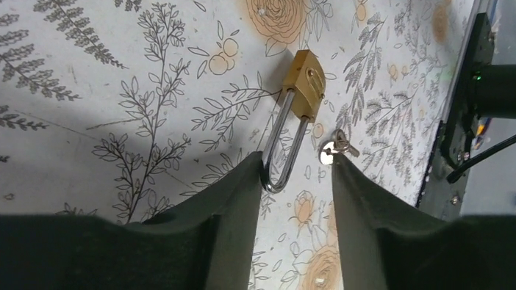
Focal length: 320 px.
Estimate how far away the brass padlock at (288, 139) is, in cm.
16.2
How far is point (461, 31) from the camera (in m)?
0.367
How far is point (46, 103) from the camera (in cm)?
9.8
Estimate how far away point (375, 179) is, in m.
0.248
